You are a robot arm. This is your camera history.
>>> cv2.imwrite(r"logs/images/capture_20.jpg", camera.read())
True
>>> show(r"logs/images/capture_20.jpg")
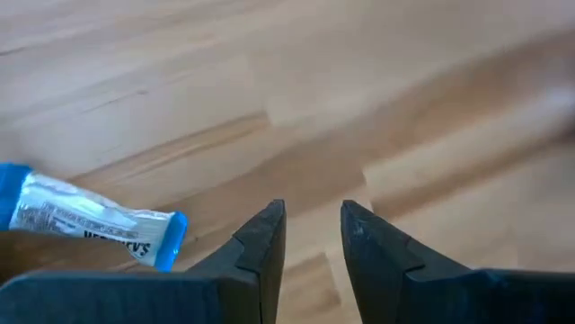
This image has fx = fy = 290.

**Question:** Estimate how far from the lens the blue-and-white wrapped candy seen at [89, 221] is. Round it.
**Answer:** 14 cm

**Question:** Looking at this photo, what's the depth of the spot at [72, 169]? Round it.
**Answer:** 15 cm

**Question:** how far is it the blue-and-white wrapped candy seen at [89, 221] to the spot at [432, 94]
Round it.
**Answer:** 21 cm

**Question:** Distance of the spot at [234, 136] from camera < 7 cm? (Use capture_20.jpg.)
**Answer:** Nope

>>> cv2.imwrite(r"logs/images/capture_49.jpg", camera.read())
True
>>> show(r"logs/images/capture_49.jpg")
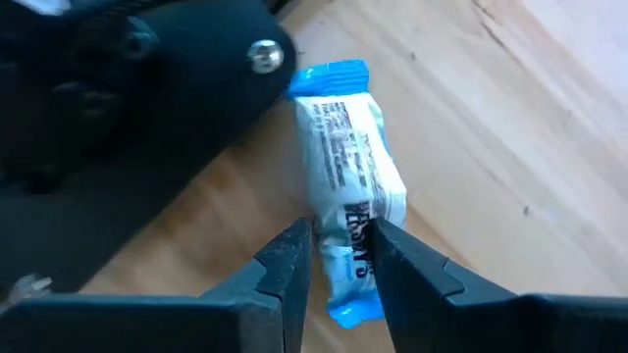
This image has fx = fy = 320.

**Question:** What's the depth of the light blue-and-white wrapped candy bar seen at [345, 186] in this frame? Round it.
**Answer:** 10 cm

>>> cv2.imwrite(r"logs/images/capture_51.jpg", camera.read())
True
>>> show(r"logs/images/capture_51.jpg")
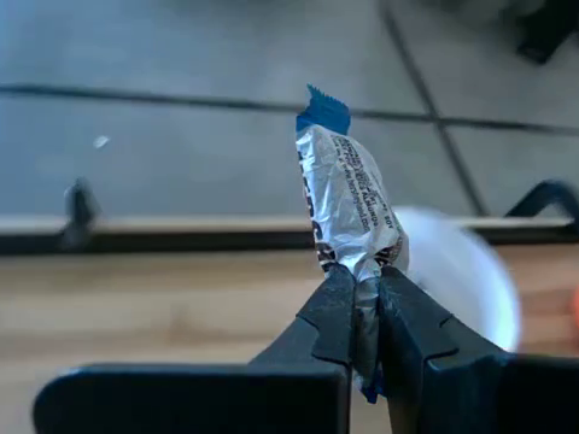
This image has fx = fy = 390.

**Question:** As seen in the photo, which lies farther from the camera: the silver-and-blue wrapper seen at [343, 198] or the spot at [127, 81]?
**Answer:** The spot at [127, 81]

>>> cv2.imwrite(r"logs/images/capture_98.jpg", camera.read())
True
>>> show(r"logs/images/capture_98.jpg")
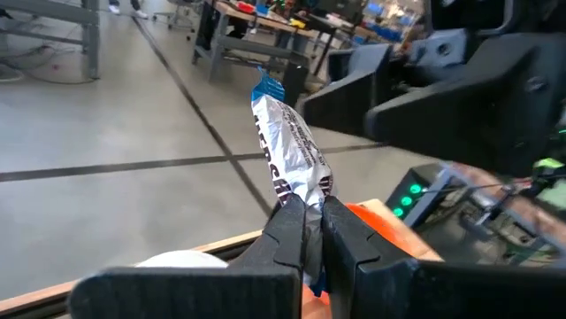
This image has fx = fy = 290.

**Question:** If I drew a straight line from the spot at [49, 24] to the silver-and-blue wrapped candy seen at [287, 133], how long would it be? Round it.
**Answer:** 376 cm

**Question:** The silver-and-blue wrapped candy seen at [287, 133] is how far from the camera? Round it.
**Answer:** 10 cm

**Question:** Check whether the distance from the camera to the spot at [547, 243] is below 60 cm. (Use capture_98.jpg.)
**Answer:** Nope

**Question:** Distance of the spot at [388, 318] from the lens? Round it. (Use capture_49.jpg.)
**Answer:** 9 cm

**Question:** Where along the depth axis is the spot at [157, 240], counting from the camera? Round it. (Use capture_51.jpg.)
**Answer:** 40 cm

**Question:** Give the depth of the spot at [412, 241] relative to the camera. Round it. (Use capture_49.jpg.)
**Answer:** 8 cm

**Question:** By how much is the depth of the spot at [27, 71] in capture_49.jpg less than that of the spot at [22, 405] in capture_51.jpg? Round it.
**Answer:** 25 cm

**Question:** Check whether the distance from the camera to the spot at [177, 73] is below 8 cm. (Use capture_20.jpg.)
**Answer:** Nope

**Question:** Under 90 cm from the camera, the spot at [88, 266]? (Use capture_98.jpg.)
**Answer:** Nope

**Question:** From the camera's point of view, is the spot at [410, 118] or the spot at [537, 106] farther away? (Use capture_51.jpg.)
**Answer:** The spot at [537, 106]

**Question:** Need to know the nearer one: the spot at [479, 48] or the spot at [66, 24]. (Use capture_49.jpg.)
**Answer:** The spot at [66, 24]

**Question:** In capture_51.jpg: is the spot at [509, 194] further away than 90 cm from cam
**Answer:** Yep

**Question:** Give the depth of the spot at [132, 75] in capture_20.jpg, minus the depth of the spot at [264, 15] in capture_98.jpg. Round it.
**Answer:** -301 cm

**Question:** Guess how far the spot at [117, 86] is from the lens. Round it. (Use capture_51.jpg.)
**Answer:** 186 cm

